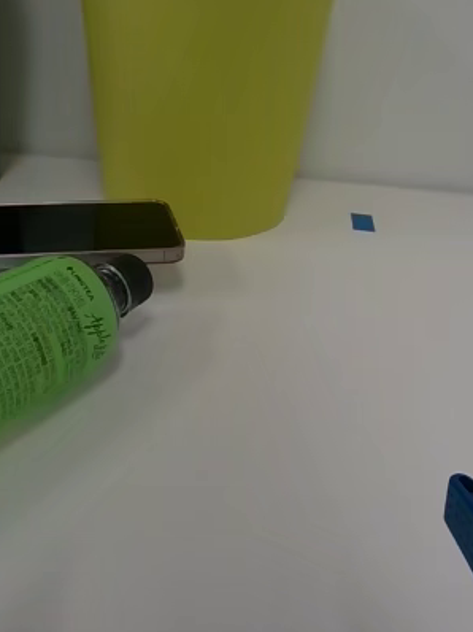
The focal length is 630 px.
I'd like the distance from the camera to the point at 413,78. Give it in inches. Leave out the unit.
23.0
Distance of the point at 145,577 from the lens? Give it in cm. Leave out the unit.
22.9
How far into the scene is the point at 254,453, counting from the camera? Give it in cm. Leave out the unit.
29.0
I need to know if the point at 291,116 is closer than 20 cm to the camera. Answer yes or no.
no
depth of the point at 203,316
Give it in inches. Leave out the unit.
15.4
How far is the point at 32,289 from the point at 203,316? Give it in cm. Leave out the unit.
13.4
